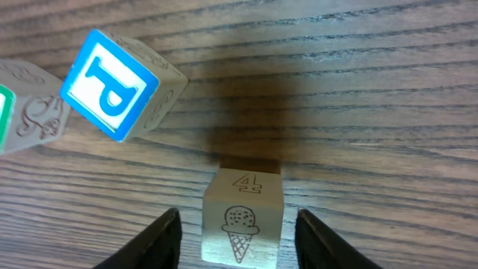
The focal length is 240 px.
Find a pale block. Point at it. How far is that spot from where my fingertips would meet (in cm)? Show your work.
Where the fingertips would meet: at (236, 222), depth ≈ 9.5 cm
Pale block: at (243, 202), depth ≈ 8.8 cm
Ahead = object depth − fingertip depth = 8.8 − 9.5 = -0.7 cm
Right of the fingertips ≈ 0.2 cm
Down from the fingertips ≈ -1.0 cm
Total distance = √(ahead² + right² + down²) = √((-0.7)² + 0.2² + (-1.0)²) = 1.2 cm
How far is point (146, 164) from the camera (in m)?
0.124
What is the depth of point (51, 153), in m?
0.131
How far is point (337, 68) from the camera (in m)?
0.101
